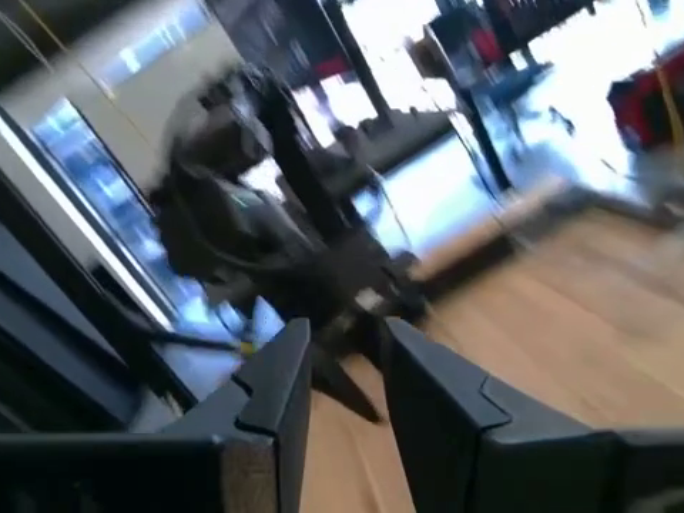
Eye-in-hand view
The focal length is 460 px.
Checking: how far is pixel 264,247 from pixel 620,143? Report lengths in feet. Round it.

About 9 ft apart.

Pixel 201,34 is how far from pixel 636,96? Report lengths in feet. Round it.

I get 8 ft.

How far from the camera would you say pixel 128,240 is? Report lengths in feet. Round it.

12 ft, roughly.

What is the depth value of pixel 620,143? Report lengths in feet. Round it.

I'd estimate 9 ft.

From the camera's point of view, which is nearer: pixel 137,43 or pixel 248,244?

Should be pixel 248,244.

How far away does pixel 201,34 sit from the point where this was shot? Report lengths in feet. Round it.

I'd say 10 ft.

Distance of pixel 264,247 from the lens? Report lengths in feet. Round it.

Somewhere near 1 ft.

